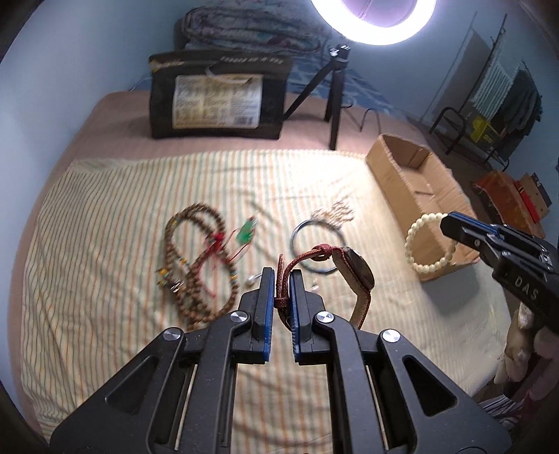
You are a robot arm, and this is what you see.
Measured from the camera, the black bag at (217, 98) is 11.9 in away.
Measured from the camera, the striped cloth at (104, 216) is 8.2 in away.
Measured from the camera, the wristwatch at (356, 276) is 4.5 in away.
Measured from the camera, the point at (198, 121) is 12.2 in away.
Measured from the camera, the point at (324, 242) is 10.2 in away.
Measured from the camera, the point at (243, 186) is 11.1 in away.
